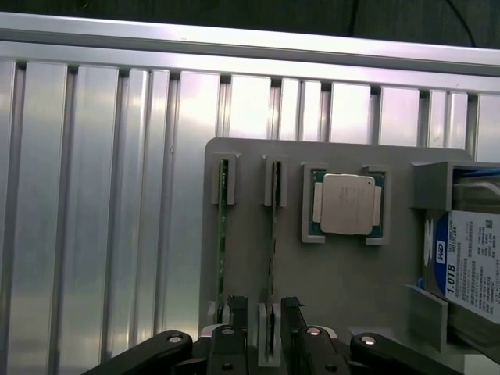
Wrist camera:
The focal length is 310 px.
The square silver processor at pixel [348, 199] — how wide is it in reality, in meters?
Looks like 0.038 meters.
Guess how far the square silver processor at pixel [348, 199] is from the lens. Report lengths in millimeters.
It's about 220 millimeters away.
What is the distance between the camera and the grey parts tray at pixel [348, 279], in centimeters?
About 23.4 centimeters from the camera.
